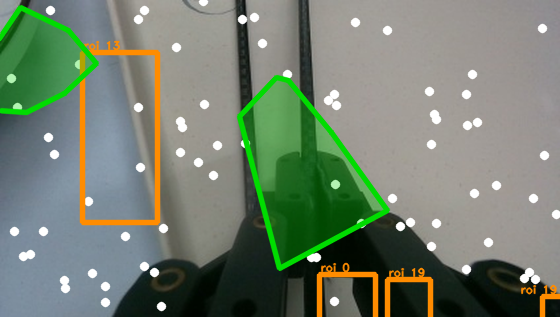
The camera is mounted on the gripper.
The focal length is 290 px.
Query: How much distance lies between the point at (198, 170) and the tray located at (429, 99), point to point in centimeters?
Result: 12.0
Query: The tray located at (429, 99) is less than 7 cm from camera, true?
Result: No.
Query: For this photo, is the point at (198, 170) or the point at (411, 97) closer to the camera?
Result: point at (198, 170)
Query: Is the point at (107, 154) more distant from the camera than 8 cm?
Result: Yes.
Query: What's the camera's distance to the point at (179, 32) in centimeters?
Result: 12.6
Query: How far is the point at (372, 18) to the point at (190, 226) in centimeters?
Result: 14.2
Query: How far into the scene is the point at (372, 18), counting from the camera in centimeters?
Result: 15.7
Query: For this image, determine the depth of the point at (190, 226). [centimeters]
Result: 10.1
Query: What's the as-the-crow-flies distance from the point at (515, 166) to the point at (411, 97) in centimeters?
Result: 6.6
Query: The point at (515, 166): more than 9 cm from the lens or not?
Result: Yes.
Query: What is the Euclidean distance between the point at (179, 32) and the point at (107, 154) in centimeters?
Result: 6.1
